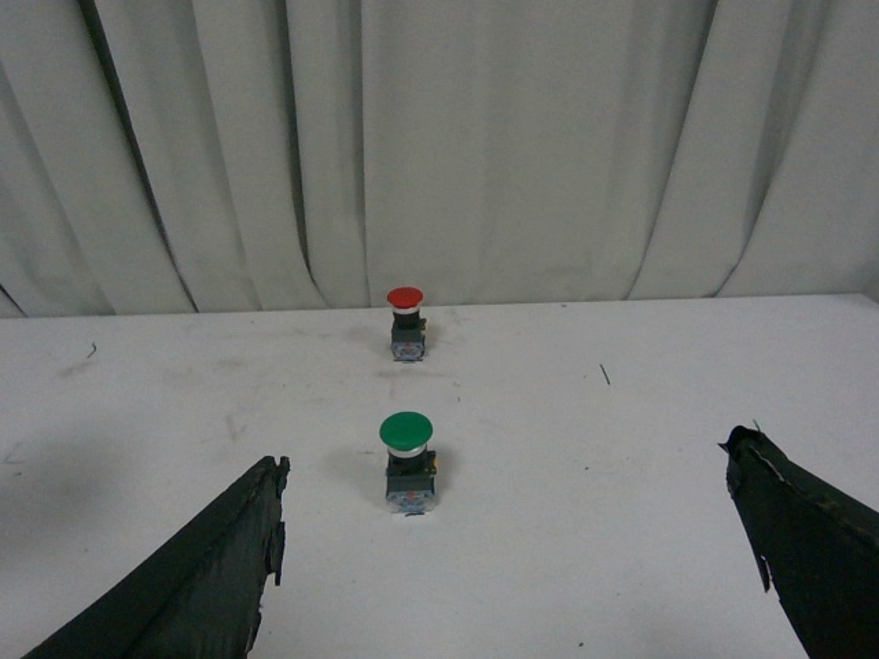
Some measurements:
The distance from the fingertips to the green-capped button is 29.5 cm.
